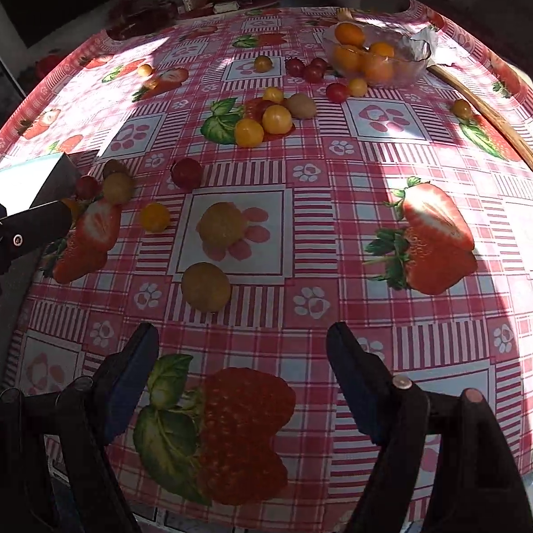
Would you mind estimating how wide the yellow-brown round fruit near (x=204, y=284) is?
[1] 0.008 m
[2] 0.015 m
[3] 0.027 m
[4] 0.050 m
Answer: [3]
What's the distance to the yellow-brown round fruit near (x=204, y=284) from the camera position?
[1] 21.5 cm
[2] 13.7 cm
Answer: [2]
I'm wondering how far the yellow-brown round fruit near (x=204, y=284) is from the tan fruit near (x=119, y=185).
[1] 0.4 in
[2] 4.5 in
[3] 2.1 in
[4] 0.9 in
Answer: [2]
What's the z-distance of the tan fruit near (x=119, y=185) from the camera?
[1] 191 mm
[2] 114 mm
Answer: [1]
